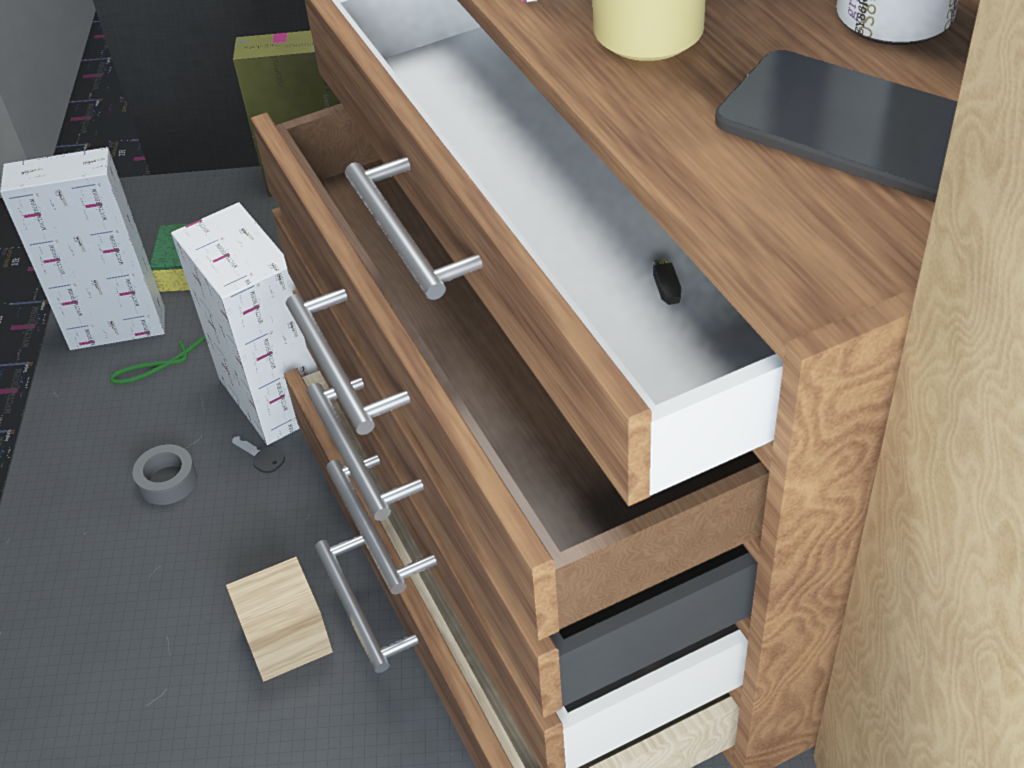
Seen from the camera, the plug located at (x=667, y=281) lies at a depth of 0.731 meters.
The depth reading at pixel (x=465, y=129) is 0.849 meters.
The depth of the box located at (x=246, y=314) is 1.023 meters.
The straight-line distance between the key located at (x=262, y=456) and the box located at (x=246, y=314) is 0.146 meters.
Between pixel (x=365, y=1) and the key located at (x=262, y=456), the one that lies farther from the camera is the key located at (x=262, y=456).
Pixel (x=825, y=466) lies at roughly 0.664 meters from the camera.
